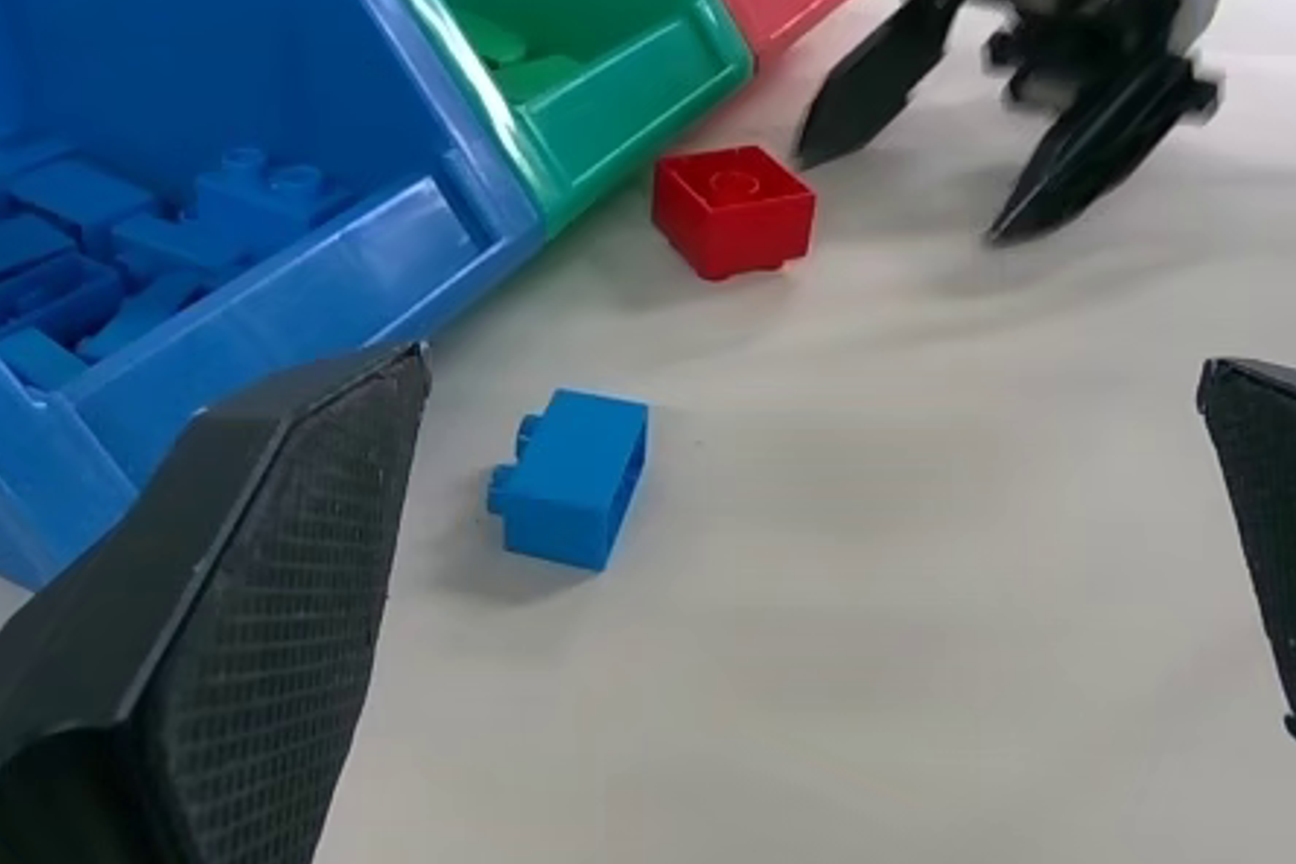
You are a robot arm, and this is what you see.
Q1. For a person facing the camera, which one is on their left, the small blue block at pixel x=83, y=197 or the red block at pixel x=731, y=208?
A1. The red block.

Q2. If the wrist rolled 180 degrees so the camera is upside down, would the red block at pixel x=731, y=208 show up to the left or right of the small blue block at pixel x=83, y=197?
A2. Left.

